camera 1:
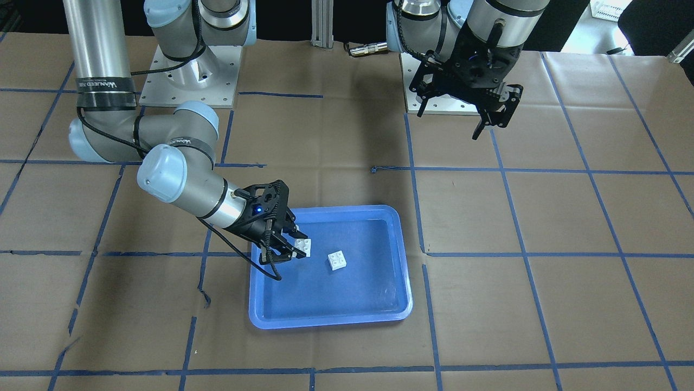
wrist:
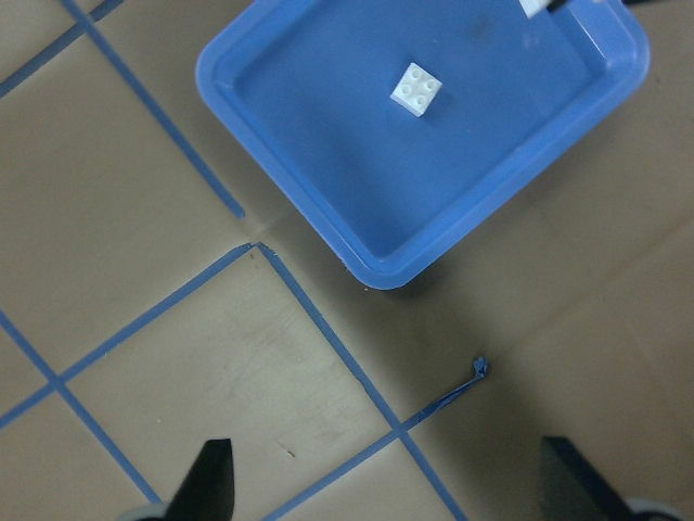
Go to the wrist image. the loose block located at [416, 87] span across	3.4 centimetres
